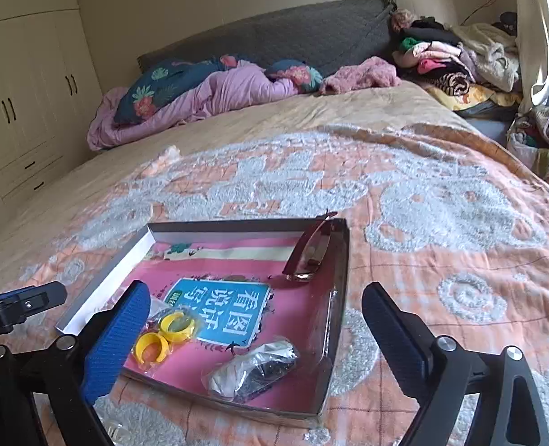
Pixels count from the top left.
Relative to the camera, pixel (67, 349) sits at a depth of 2.4 inches.
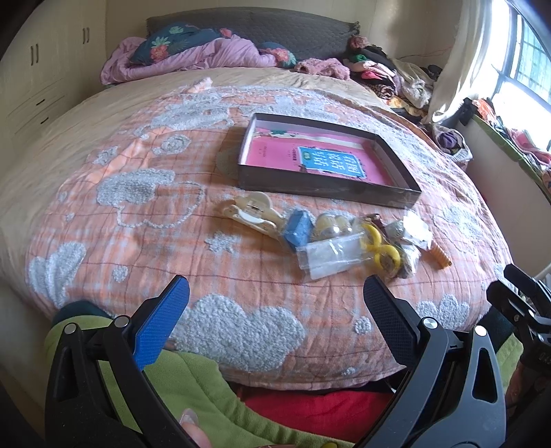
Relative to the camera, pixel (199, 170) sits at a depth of 12.6 inches.
